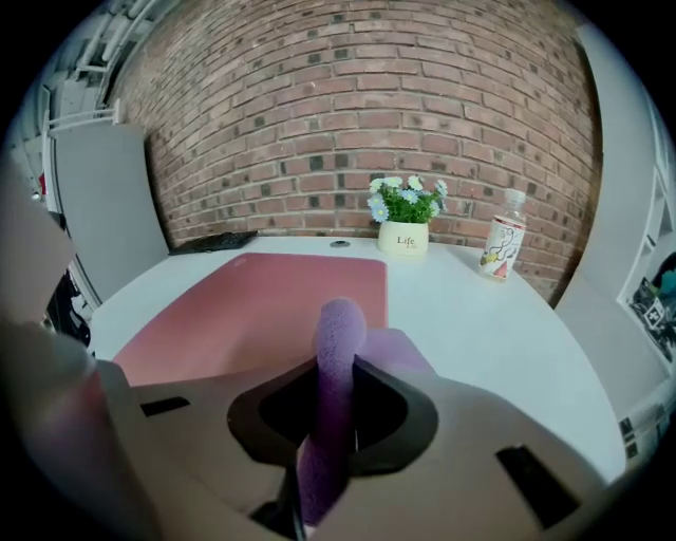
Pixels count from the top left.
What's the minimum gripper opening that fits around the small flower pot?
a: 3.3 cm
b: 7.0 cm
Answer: b
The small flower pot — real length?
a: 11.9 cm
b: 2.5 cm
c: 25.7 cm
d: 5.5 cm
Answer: a
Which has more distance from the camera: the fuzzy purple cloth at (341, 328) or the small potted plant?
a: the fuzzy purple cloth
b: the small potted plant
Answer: b
